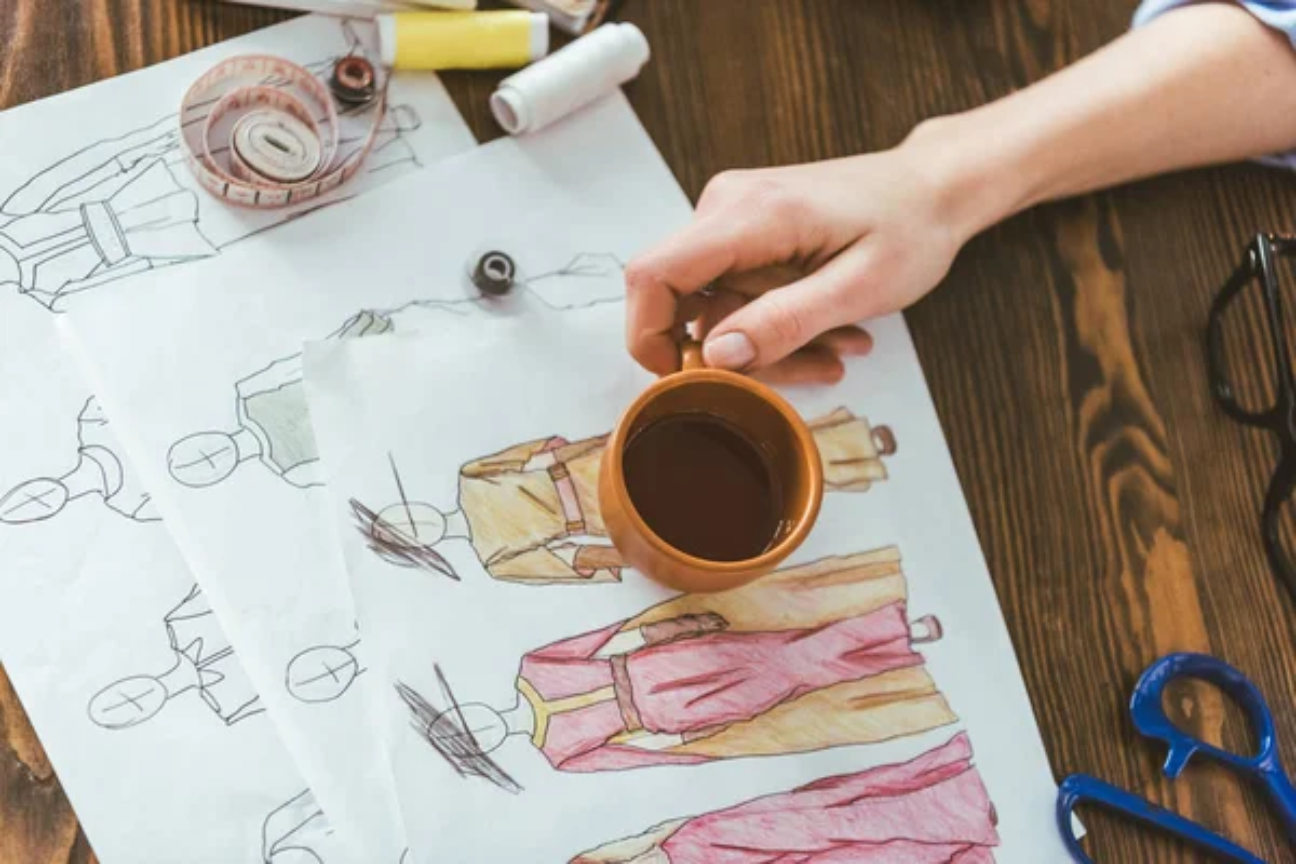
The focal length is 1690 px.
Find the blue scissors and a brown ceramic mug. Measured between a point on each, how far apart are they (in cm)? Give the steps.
Blue scissors: pixel (1182, 754), depth: about 64.9 cm
Brown ceramic mug: pixel (757, 430), depth: about 61.1 cm
Difference in the image plane: about 20.8 cm
Depth difference = 64.9 - 61.1 = 3.8 cm
Total distance = sqrt(difference in the image plane^2 + depth difference^2) = sqrt(20.8^2 + 3.8^2) = 21.1 cm
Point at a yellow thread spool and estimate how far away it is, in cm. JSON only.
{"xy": [463, 39], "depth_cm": 66.4}
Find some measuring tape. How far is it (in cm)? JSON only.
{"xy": [281, 128], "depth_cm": 65.1}
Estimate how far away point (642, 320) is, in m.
0.637
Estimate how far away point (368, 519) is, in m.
0.617
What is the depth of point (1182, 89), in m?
0.696
